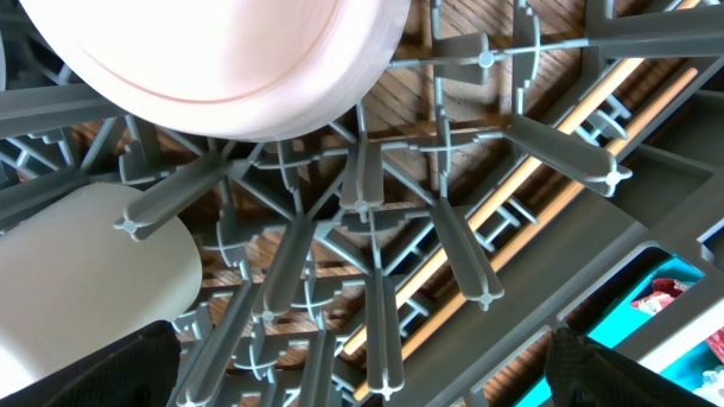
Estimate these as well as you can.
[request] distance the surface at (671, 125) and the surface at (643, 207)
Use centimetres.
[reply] 4.9 cm
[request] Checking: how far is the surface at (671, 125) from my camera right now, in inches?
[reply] 7.0 in
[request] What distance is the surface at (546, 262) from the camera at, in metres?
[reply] 0.182 m
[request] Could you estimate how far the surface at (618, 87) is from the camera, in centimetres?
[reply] 18.2 cm
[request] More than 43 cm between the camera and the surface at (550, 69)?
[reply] no
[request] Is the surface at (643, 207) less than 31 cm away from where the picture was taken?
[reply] yes
